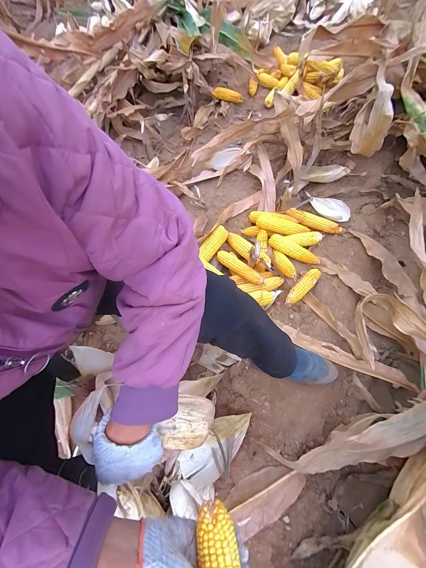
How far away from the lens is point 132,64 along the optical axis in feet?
3.20

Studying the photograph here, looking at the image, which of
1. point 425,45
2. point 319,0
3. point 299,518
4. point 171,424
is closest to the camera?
point 171,424

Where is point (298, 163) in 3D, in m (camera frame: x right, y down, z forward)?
(0.355, -0.497, 0.916)

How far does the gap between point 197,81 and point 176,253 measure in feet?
4.19

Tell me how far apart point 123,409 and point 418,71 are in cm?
137.4

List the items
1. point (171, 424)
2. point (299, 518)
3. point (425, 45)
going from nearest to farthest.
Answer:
point (171, 424), point (299, 518), point (425, 45)

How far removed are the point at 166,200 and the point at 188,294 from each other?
10.2cm

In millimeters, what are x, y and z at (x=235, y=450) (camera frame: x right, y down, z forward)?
(56, 409, 545)

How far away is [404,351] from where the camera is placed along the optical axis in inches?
26.93

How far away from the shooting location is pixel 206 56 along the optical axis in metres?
1.06

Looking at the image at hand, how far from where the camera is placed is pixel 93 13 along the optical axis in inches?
68.19

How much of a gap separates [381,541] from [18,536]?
0.42 m

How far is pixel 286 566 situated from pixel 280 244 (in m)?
0.84

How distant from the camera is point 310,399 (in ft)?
1.98

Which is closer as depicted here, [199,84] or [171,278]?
[171,278]

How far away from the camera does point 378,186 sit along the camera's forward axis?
88.1 cm

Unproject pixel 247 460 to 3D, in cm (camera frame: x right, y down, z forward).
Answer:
(8.6, 44.0, 55.2)

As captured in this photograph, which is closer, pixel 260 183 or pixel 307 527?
pixel 307 527

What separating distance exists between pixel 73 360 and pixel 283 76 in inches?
65.46

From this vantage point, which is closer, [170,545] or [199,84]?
[170,545]

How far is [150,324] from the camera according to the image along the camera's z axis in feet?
0.78

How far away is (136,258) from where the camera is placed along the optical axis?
0.680 ft

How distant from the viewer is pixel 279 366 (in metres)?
0.50
